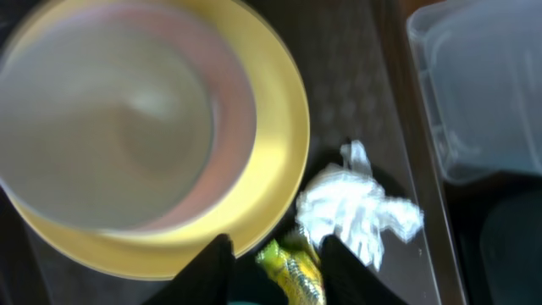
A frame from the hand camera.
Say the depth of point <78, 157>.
6.9 inches
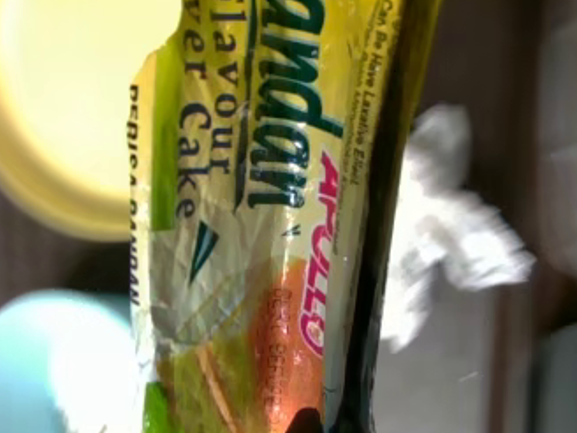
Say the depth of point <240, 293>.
3.9 inches
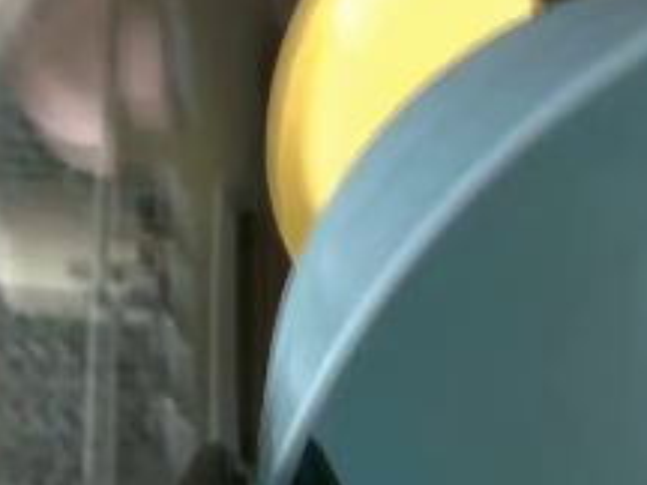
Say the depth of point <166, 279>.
19.9 inches
